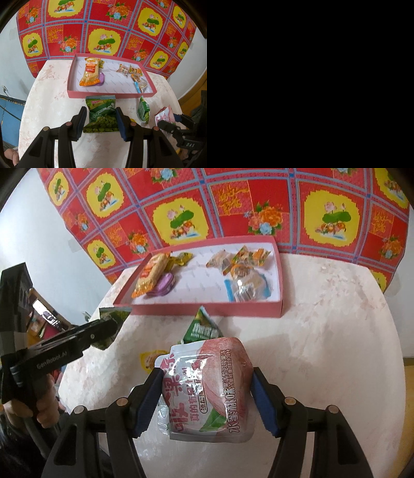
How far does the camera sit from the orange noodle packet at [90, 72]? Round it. Approx. 20 cm
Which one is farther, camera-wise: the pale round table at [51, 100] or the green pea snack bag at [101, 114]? The pale round table
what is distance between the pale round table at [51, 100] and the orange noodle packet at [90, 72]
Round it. Approx. 13 cm
